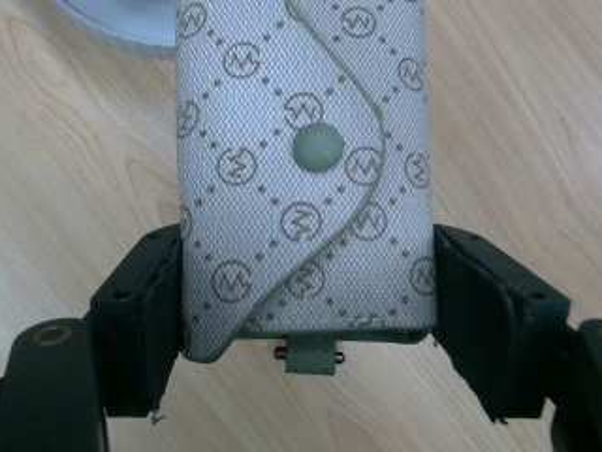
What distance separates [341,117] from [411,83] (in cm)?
1.8

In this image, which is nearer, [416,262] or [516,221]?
[416,262]

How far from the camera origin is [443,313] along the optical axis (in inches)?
3.50

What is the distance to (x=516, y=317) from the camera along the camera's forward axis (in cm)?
6.9

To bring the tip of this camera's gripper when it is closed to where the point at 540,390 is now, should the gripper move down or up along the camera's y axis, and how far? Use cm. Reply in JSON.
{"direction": "down", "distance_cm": 2.1}

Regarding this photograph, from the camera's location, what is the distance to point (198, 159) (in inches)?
3.23

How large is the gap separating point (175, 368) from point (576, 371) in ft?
0.628

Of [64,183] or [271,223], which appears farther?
[64,183]

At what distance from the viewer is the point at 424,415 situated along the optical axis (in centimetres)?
23.8

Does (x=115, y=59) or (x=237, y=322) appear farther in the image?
(x=115, y=59)

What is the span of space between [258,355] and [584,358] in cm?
17.9

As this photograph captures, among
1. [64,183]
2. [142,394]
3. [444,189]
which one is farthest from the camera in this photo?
[444,189]

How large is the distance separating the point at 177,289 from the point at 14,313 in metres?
0.172

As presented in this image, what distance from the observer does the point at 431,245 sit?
8.9 centimetres

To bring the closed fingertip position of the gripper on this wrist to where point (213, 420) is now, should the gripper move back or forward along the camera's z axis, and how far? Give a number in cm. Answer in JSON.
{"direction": "forward", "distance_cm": 10.3}

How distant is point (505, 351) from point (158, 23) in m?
0.214

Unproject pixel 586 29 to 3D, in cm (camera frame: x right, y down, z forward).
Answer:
(17.9, -12.4, 26.9)

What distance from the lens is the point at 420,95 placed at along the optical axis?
0.090m

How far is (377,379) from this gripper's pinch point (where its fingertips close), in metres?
0.152

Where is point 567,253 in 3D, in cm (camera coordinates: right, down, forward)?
(16.3, 1.7, 26.1)

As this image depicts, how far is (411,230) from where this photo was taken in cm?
8.6

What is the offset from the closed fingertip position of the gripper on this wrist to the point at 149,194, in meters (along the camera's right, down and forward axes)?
(-0.083, -0.023, 0.102)

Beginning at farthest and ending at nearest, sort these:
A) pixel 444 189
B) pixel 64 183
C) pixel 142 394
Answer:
pixel 444 189, pixel 64 183, pixel 142 394

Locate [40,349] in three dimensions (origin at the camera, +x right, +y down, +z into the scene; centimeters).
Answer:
(-4.0, 1.9, 6.0)

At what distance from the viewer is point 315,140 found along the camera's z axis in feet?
0.268

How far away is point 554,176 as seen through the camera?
0.261 metres
